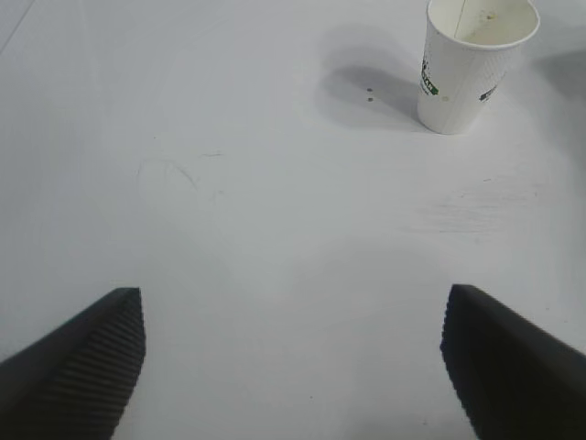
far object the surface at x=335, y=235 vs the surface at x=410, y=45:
The surface at x=410, y=45.
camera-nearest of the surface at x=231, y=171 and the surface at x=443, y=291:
The surface at x=443, y=291.
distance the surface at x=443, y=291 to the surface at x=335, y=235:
10 cm.
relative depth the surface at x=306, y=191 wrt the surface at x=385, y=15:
-14 cm.
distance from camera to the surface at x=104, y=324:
10 cm.
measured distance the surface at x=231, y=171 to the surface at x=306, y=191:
7 cm.
